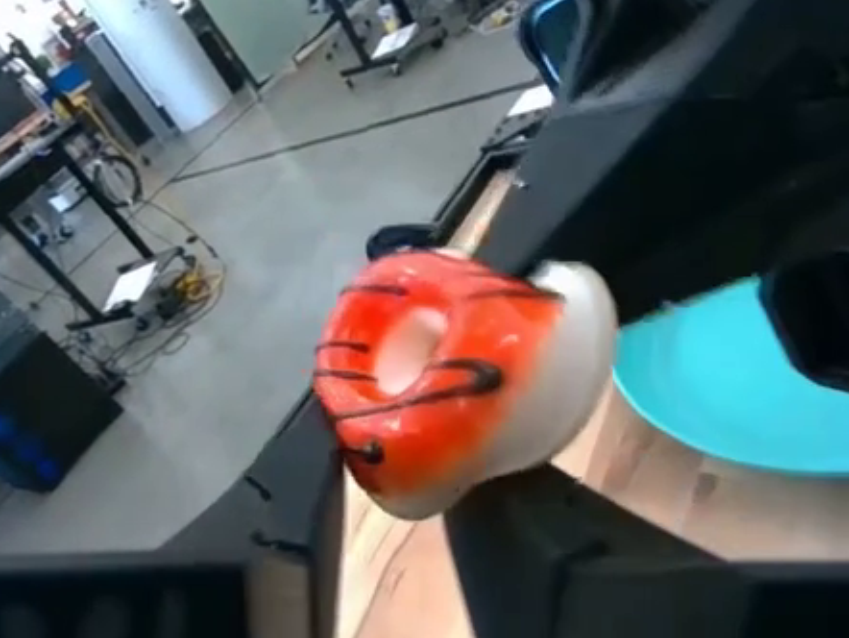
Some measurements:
Depth estimate for the donut at x=465, y=350, please. (in cm) A rough figure will do. Just the number. 8
Teleop here, how wide is the donut at x=465, y=350 so I can set the jaws in cm? A rough figure will do. Just the number. 4
Judging from the image, how far is the donut at x=465, y=350 from the light blue plate at x=713, y=385 in cm? A rough figure will do. Just the number. 32
